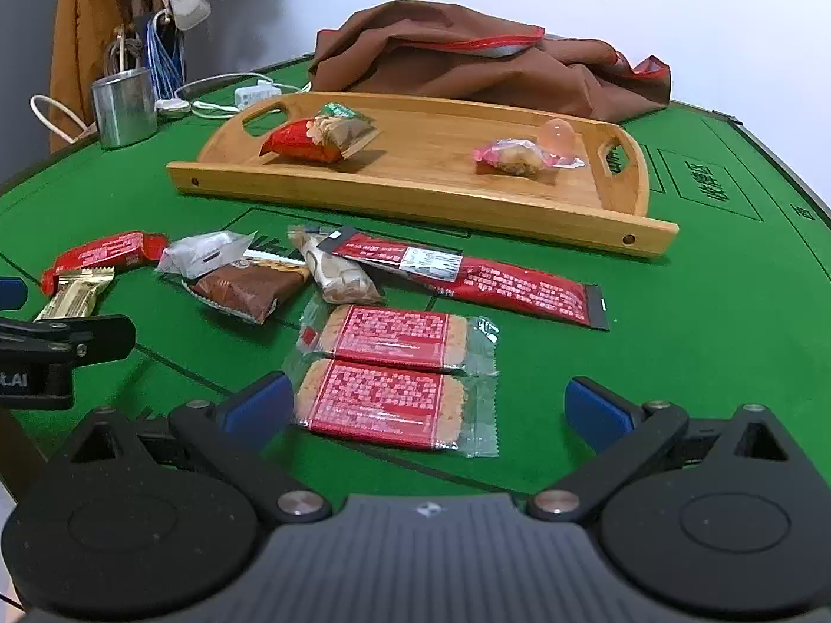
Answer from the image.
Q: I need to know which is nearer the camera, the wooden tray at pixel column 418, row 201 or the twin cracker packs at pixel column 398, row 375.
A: twin cracker packs
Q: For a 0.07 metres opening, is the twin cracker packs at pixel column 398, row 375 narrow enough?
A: Nope
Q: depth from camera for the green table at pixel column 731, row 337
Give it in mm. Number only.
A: 206
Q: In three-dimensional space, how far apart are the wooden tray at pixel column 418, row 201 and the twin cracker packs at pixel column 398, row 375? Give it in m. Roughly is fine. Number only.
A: 0.13
